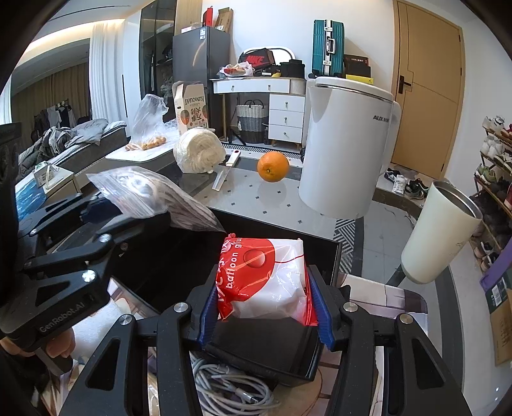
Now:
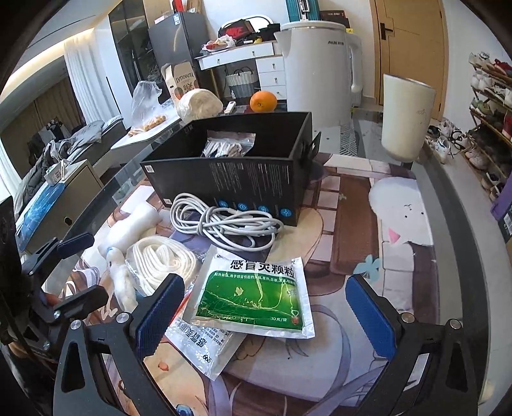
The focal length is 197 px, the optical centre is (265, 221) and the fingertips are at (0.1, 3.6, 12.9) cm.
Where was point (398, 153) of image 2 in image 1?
[417, 277]
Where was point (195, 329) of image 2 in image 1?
out of view
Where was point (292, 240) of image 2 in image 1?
[285, 405]
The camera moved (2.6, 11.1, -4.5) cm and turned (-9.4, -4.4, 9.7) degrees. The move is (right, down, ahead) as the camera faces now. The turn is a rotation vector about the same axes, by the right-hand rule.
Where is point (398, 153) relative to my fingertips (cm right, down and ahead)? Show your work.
Same point in image 1: (417, 277)
Lens distortion: too large to triangulate
Depth by eye ≈ 23.5 cm
Right of the camera ≈ 20.1 cm
Down from the camera ≈ -10.4 cm
From the fingertips = (right, down, depth) - fingertips = (20.1, -10.4, 23.5) - (0.1, 3.6, 12.9) = (20.0, -14.0, 10.6) cm
Is that point where the fingertips would close? no
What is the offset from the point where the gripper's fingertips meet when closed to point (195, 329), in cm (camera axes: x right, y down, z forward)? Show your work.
Same point in image 1: out of view, so can't triangulate
Depth by eye ≈ 12.3 cm
Right of the camera ≈ -5.2 cm
Down from the camera ≈ 7.9 cm
From the fingertips = (right, down, depth) - fingertips = (-5.2, 7.9, 12.3) - (0.1, 3.6, 12.9) = (-5.3, 4.3, -0.6) cm
Is that point where the fingertips would close? no
